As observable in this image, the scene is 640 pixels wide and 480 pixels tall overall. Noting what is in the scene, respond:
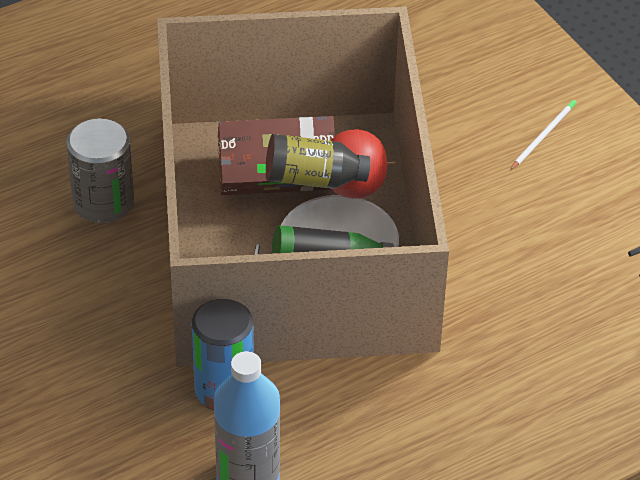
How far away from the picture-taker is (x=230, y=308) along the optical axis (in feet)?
7.535

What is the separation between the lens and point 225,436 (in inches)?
86.65

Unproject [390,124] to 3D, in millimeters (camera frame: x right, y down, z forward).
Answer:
(88, -145, 2664)

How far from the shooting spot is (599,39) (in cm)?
386.4

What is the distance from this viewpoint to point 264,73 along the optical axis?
2609 millimetres

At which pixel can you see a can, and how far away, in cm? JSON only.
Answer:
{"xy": [100, 170], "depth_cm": 247.5}

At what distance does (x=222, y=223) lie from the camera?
2.545 meters

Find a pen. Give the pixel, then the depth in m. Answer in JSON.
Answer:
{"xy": [544, 133], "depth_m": 2.652}

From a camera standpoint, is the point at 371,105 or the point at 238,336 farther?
the point at 371,105

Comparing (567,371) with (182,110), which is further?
(182,110)

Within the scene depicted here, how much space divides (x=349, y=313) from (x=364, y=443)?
0.475 feet

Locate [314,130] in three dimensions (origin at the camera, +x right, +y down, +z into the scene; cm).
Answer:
(-0.7, -13.0, 251.6)

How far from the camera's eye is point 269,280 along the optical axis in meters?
2.303

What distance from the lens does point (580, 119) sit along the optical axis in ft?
8.792

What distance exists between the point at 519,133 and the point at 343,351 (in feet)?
1.406

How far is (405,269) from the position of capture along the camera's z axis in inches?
90.91

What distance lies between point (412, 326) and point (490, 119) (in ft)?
1.320

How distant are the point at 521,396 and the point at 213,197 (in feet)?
1.522

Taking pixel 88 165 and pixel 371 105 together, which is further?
pixel 371 105
